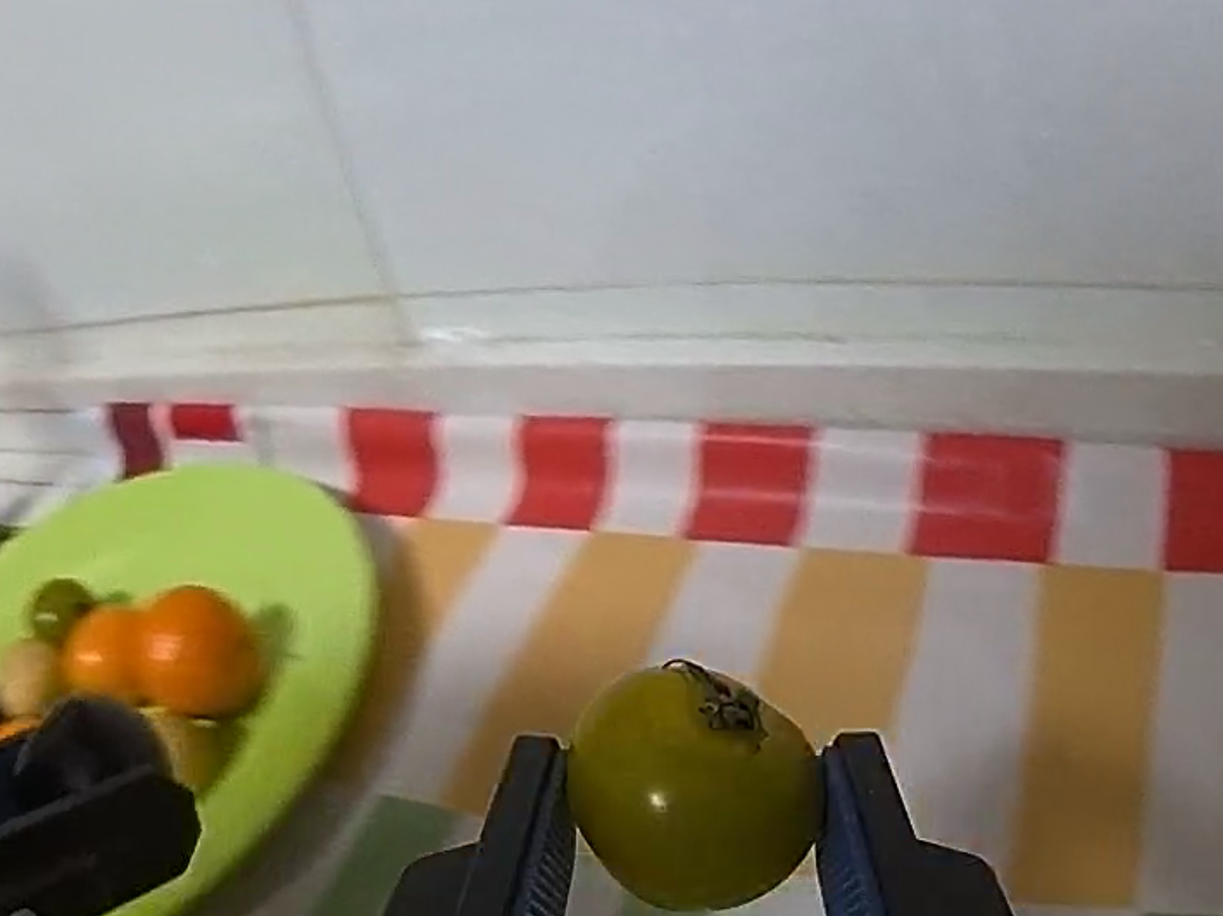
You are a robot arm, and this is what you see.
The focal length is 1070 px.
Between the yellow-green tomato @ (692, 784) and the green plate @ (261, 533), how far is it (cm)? 28.0 cm
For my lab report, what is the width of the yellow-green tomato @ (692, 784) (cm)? 3.0 cm
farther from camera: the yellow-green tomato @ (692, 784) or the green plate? the green plate
